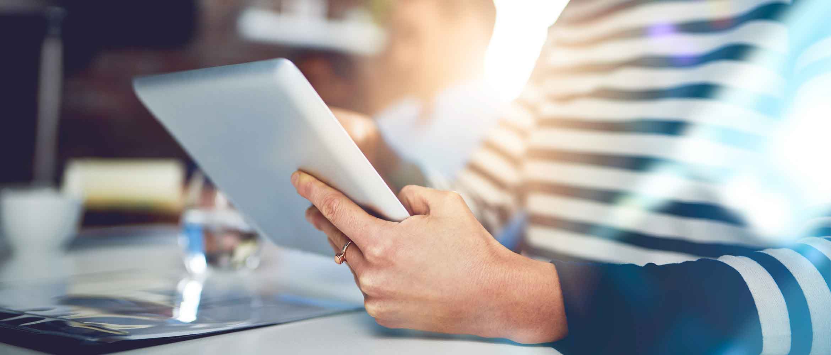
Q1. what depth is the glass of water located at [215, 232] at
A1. 0.59 m

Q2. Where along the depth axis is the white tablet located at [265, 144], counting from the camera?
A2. 0.39 m

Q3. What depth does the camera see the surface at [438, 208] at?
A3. 0.38 m

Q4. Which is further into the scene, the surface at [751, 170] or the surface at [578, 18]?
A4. The surface at [578, 18]

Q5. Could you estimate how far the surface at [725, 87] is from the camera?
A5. 0.60 m

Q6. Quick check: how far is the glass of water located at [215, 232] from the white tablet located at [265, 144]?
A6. 0.23 m

